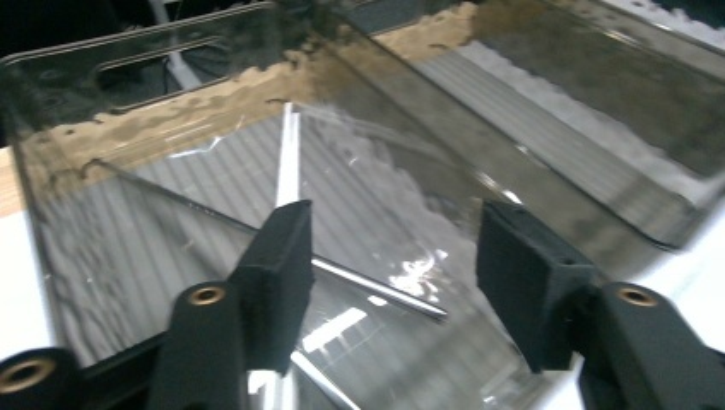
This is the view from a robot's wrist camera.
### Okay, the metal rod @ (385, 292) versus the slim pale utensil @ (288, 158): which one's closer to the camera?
The metal rod.

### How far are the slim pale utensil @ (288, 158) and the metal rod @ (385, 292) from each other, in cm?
~11.6 cm.

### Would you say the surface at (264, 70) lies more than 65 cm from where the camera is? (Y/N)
N.

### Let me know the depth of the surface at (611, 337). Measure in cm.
~6.1 cm.

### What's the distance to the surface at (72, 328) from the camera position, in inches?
~4.4 in.

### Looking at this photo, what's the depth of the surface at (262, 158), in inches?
~10.1 in.

